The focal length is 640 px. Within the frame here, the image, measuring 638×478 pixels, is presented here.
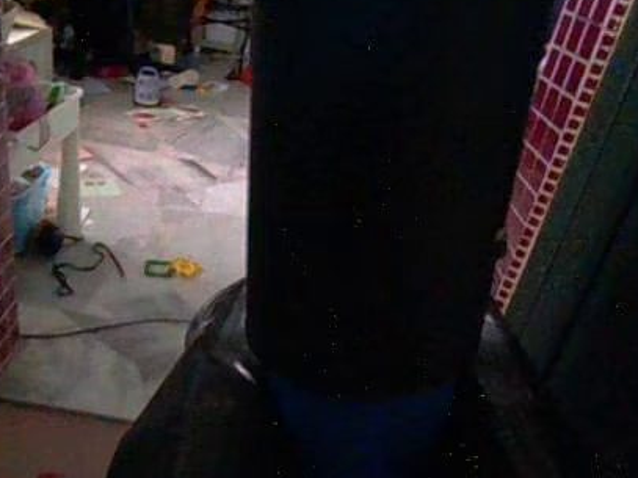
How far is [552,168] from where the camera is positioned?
0.986m

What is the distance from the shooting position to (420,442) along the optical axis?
70 millimetres

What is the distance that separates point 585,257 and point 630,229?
0.259ft

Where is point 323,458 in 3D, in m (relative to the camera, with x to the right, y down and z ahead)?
(0.000, 0.023, 0.067)

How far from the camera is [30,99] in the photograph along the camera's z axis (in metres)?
1.282

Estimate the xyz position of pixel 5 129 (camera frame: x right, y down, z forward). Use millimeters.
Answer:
(-546, -191, 1088)

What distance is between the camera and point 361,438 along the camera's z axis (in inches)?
2.63

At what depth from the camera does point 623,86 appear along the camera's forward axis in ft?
2.957

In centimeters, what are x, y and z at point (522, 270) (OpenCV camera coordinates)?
(32.5, 5.1, 104.4)

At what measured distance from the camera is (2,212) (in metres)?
1.118

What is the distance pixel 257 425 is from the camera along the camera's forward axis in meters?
0.062

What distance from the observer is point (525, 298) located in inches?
42.00

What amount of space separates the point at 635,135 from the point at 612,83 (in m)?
0.083

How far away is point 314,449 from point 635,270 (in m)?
1.027

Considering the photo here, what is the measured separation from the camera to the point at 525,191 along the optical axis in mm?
1066
